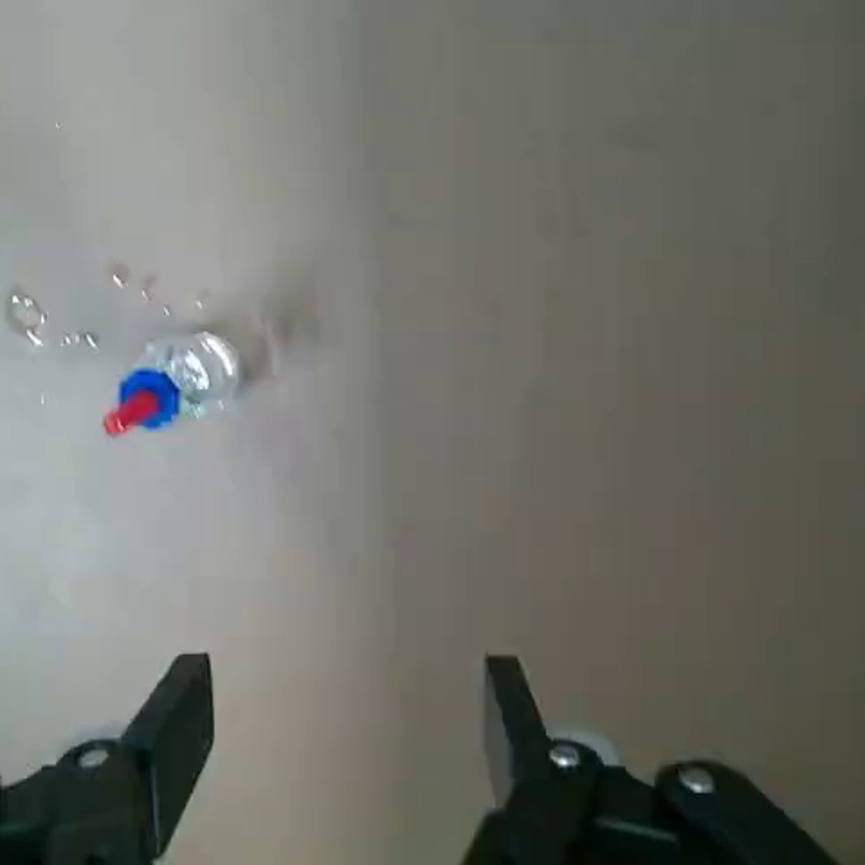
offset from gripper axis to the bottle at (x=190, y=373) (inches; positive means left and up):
[+4.6, +2.4]
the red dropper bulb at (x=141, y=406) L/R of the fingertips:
left
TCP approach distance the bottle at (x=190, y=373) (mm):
287
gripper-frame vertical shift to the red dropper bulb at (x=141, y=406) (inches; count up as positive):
+1.7
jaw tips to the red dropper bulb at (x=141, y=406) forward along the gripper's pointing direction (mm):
249
